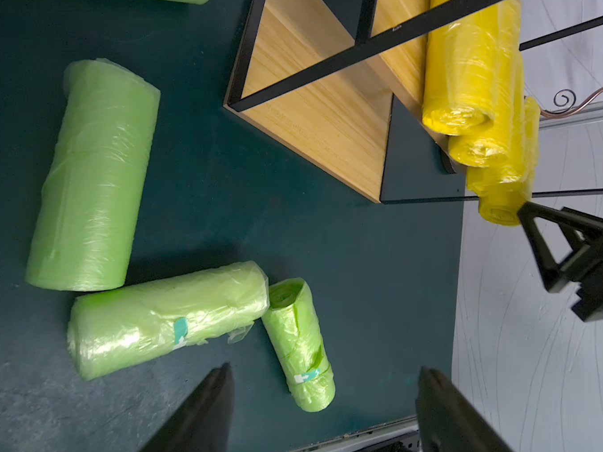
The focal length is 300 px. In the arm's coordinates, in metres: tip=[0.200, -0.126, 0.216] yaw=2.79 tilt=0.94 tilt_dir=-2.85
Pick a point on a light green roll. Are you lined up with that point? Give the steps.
Light green roll: pixel (128, 325)
Going straight down, the gripper lands at: (148, 301)
Offset right in the image ≈ -0.013 m
Offset up in the image ≈ -0.012 m
Image right, in the arm's axes = (cos(yaw), sin(yaw)) = (cos(2.79), sin(2.79)) = (-0.939, 0.344)
Image up, in the arm's axes = (-sin(yaw), cos(yaw)) = (-0.344, -0.939)
Move = offset right · image right + offset up · image up = -0.013 · (-0.939, 0.344) + (-0.012) · (-0.344, -0.939) = (0.016, 0.007) m
New position = tip + move = (0.200, -0.126) + (0.016, 0.007) = (0.216, -0.119) m
Length of the move = √(0.016² + 0.007²) = 0.017 m
Lined up (within 0.02 m)? 0.017 < 0.02, so yes
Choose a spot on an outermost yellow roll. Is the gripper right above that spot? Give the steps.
Outermost yellow roll: pixel (457, 106)
Going straight down, the gripper lands at: (148, 301)
Offset right in the image ≈ 0.136 m
Offset up in the image ≈ 0.125 m
Image right, in the arm's axes = (cos(yaw), sin(yaw)) = (cos(2.79), sin(2.79)) = (-0.939, 0.344)
Image up, in the arm's axes = (-sin(yaw), cos(yaw)) = (-0.344, -0.939)
Move = offset right · image right + offset up · image up = 0.136 · (-0.939, 0.344) + 0.125 · (-0.344, -0.939) = (-0.171, -0.071) m
New position = tip + move = (0.200, -0.126) + (-0.171, -0.071) = (0.029, -0.197) m
Length of the move = √((-0.171)² + (-0.071)²) = 0.185 m
Lined up (within 0.02 m)? 0.185 ≥ 0.02, so no
